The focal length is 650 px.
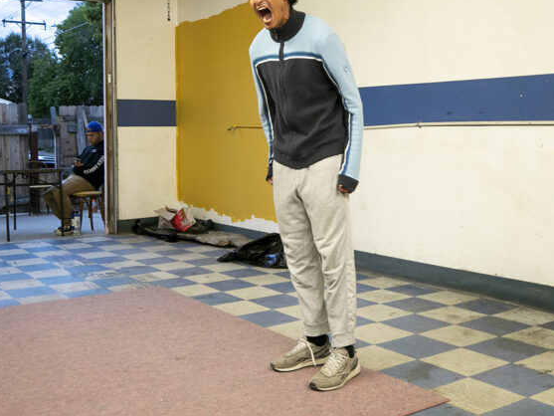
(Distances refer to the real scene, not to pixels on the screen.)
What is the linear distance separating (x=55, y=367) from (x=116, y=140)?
480 cm

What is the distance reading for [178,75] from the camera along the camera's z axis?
8075 mm

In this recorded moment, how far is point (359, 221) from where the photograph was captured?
593cm

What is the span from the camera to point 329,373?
122 inches

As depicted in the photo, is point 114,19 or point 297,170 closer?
point 297,170

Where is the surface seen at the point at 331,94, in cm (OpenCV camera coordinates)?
(25, -53, 304)

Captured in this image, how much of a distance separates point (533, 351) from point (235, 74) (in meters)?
4.41

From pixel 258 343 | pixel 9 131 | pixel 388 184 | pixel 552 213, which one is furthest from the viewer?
pixel 9 131

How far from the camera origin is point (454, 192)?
5126 millimetres

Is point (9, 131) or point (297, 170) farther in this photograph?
point (9, 131)

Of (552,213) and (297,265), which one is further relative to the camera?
(552,213)

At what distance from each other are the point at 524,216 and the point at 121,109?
189 inches

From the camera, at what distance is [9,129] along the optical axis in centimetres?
1032

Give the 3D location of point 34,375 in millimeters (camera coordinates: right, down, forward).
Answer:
(-1189, 826, 3114)

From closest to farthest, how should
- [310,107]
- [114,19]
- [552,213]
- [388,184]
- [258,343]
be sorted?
[310,107] < [258,343] < [552,213] < [388,184] < [114,19]

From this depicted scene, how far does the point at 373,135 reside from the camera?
5709 mm

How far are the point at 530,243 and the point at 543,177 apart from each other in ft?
1.49

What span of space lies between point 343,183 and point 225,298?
208 cm

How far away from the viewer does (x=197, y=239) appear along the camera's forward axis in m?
7.19

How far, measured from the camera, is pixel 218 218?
301 inches

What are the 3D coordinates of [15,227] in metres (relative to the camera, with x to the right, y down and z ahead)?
(-3.32, 0.26, 7.92)

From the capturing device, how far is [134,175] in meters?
7.87

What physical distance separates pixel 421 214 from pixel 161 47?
13.7 ft
